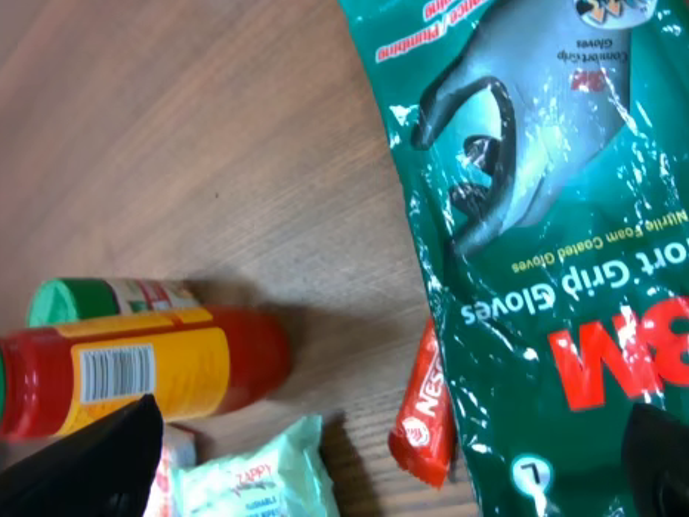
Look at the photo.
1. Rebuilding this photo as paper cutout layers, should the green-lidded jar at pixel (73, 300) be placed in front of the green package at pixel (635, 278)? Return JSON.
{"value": "no"}
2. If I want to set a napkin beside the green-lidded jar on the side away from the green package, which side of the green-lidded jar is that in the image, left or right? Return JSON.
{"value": "left"}
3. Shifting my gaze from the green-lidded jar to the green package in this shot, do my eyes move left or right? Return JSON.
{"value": "right"}
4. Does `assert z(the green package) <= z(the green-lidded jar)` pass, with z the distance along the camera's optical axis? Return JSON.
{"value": "yes"}
